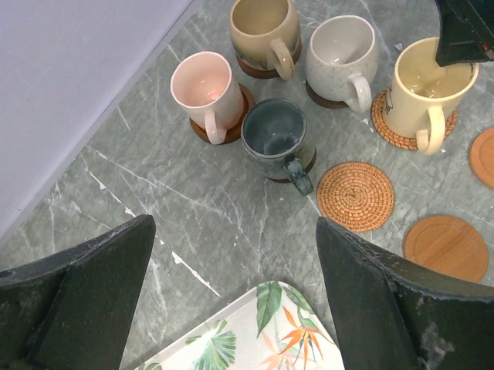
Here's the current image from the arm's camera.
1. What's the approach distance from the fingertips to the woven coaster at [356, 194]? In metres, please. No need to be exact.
0.17 m
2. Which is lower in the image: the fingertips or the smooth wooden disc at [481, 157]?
the fingertips
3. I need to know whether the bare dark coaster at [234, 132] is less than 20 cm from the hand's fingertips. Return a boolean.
false
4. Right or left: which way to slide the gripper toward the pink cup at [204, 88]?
left
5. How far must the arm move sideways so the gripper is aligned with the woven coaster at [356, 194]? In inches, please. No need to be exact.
6 in to the right
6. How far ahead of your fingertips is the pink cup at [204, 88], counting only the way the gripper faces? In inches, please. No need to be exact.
13 in
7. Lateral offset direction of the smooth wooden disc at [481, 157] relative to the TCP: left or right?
right
